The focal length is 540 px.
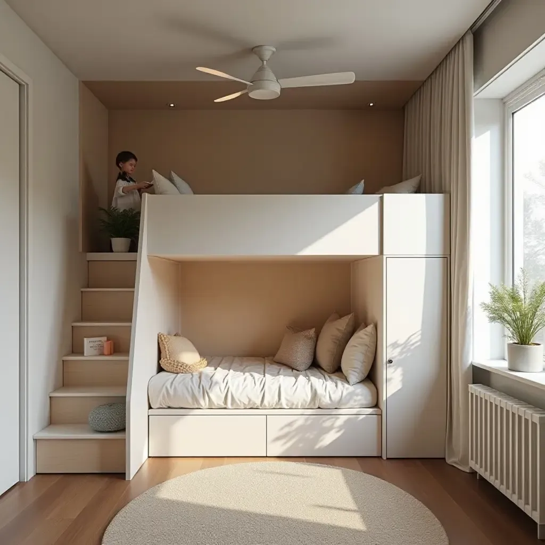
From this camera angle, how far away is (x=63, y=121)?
3.89 meters

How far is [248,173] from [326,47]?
156 centimetres

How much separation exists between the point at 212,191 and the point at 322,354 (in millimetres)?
1809

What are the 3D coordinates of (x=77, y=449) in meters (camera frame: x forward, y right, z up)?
(3.37, -1.21, -1.10)

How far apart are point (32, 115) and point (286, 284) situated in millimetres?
2405

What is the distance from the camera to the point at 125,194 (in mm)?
4328

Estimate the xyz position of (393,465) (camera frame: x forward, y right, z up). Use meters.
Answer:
(3.51, 0.78, -1.26)

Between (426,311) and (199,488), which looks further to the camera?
(426,311)

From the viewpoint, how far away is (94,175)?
4.53 metres

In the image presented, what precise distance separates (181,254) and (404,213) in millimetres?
1538

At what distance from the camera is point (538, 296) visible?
2.92 m

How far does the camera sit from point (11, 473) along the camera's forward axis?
124 inches

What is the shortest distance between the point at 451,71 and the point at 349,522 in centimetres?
289

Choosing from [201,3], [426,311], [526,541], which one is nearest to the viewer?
[526,541]

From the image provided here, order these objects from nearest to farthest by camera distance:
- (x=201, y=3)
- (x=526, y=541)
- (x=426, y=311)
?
(x=526, y=541), (x=201, y=3), (x=426, y=311)

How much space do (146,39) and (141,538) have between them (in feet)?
9.41

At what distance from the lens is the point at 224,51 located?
3.64 metres

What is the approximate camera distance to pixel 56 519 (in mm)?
2693

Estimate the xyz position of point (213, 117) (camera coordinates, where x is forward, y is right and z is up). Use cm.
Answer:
(488, -54, 139)

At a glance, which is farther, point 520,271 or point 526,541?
point 520,271

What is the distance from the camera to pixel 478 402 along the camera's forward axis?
3172 mm

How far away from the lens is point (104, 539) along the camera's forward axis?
246 centimetres

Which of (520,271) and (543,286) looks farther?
(520,271)
